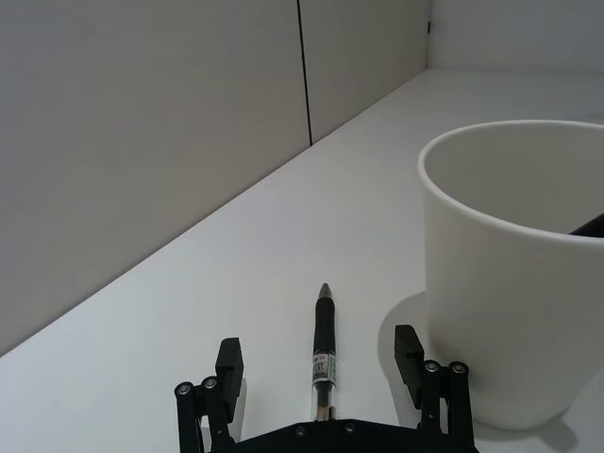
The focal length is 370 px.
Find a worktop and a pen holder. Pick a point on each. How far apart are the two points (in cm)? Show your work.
Worktop: at (283, 236), depth ≈ 30.7 cm
Pen holder: at (511, 293), depth ≈ 10.7 cm
Difference in the image plane ≈ 7.7 cm
Depth difference = 30.7 − 10.7 = 20.0 cm
Distance = √(difference in the image plane² + depth difference²) = √(7.7² + 20.0²) = 21.4 cm
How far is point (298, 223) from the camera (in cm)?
32.2
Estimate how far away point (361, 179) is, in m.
0.379
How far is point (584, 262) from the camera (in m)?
0.090
